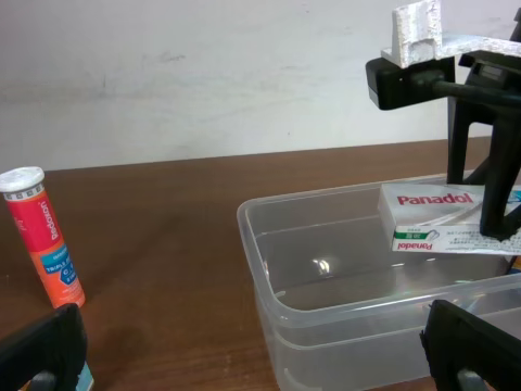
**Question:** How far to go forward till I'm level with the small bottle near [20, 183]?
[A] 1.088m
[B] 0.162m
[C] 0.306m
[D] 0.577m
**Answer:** B

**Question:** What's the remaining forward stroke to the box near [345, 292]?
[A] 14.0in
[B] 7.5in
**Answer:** B

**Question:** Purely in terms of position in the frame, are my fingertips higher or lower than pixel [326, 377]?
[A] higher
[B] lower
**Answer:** A

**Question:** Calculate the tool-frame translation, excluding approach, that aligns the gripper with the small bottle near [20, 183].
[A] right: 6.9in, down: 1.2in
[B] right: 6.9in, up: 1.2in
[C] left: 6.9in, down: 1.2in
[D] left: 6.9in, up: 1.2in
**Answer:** C

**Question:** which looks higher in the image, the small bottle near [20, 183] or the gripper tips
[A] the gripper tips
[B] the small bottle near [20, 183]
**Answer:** B

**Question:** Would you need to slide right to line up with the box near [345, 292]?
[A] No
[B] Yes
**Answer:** B

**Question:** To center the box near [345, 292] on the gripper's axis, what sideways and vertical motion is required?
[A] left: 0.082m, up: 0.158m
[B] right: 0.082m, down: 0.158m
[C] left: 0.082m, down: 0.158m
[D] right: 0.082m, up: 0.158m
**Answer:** B

